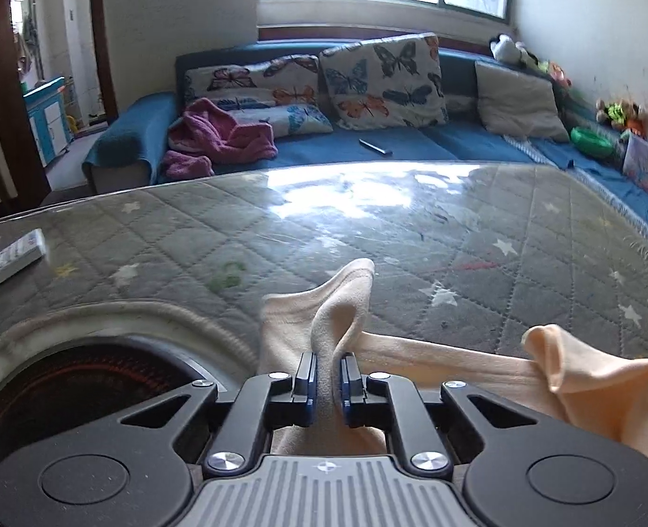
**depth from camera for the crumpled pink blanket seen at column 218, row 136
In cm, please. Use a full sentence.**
Relative to the camera, the crumpled pink blanket seen at column 218, row 136 sits at a depth of 113.7 cm.

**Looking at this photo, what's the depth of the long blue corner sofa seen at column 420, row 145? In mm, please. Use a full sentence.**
The long blue corner sofa seen at column 420, row 145 lies at roughly 1341 mm from the camera.

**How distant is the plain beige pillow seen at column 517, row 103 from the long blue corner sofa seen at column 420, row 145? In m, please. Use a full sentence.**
The real-world distance between the long blue corner sofa seen at column 420, row 145 and the plain beige pillow seen at column 517, row 103 is approximately 0.851 m.

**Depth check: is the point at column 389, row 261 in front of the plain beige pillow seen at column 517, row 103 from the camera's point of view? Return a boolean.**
True

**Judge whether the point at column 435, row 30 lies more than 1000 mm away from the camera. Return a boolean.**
True

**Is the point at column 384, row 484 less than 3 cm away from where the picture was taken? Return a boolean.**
False

